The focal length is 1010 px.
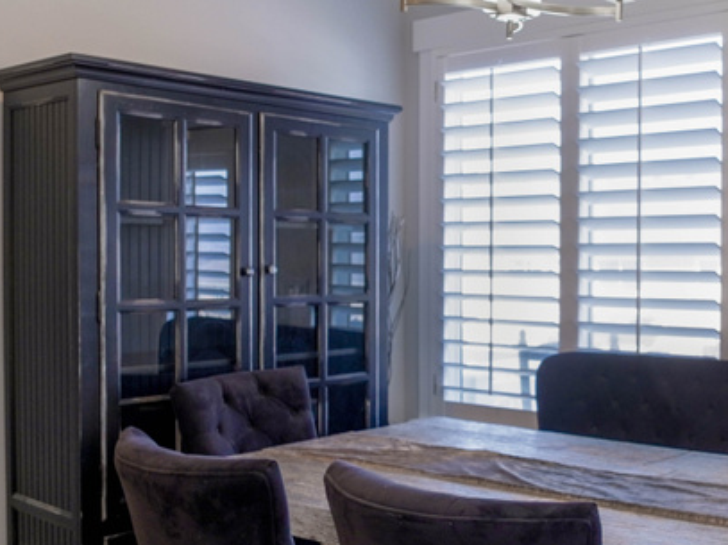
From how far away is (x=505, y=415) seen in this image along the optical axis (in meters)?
3.96

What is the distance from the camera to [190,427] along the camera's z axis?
3.00 m

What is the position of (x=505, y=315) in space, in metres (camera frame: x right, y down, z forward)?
(0.56, 0.17, 3.92)

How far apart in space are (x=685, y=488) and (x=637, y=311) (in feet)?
4.60

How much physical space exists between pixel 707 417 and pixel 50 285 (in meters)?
1.99

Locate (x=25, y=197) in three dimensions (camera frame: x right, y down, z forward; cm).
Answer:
(-97, -22, 321)

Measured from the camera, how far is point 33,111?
3.17 meters

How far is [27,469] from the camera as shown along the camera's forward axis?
3.25m

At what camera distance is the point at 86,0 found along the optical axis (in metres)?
3.50

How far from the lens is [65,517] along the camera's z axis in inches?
120

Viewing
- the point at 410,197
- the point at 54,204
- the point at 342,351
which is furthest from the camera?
the point at 410,197

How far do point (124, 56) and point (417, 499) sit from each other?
2.55m

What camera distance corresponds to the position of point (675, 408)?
311 centimetres

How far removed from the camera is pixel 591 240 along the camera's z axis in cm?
360

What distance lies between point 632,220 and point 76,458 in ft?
6.35

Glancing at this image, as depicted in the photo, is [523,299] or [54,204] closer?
[54,204]

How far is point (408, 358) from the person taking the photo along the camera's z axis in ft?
14.2

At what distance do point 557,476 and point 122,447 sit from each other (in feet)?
3.16

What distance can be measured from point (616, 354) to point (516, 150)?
3.15ft

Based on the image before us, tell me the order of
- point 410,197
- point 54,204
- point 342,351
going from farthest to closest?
point 410,197
point 342,351
point 54,204

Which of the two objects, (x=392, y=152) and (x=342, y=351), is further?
(x=392, y=152)

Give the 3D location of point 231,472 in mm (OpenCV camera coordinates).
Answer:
(-215, 340, 1768)
